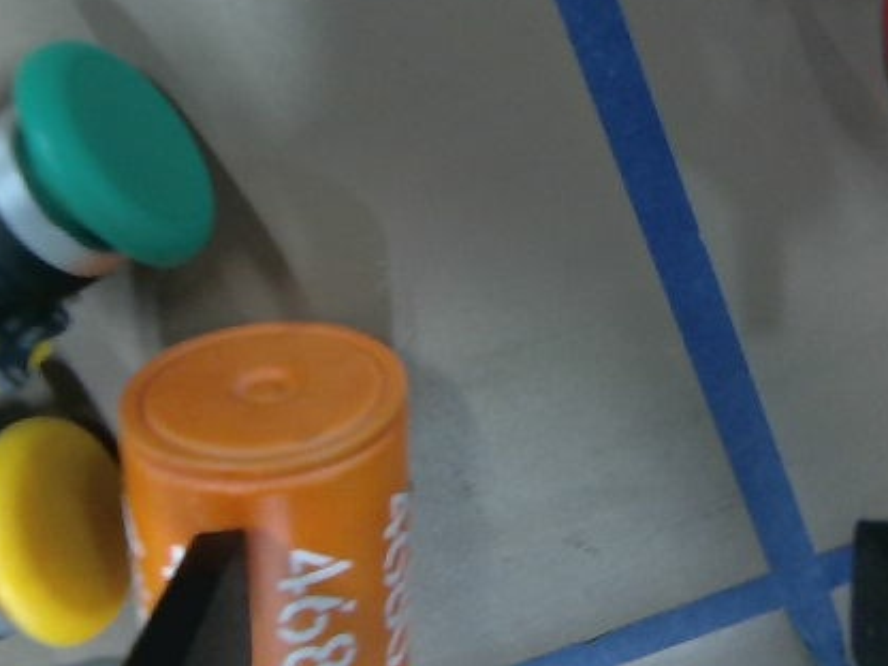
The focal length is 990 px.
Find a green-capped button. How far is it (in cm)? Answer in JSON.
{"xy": [114, 167], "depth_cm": 14.6}
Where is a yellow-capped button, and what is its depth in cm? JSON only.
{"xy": [48, 547], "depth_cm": 16.6}
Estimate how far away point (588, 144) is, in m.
0.178
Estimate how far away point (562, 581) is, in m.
0.208
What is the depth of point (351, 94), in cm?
17.3
